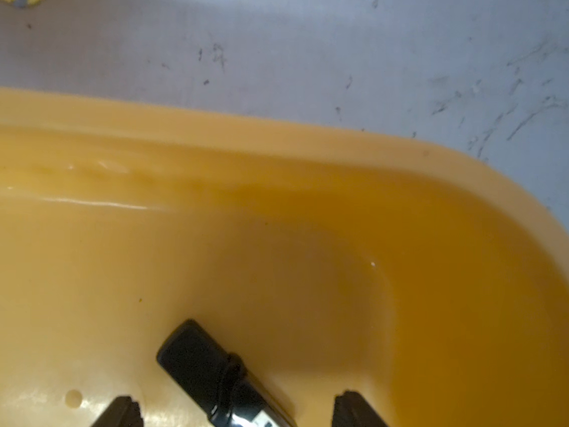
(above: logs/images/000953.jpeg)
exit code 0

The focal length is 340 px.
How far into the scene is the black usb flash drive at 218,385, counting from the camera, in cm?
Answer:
10.9 cm
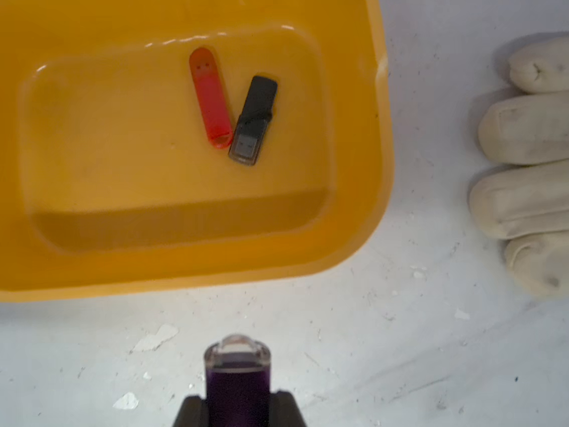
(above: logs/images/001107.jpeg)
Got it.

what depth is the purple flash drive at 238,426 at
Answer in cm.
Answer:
8.4 cm
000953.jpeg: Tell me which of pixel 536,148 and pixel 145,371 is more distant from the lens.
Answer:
Pixel 536,148
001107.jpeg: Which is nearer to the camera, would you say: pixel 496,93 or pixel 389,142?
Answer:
Pixel 389,142
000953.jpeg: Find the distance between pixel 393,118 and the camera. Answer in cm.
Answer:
13.0 cm
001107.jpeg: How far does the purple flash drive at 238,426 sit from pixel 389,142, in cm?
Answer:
13.5 cm
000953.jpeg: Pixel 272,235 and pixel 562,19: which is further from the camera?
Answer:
Pixel 562,19
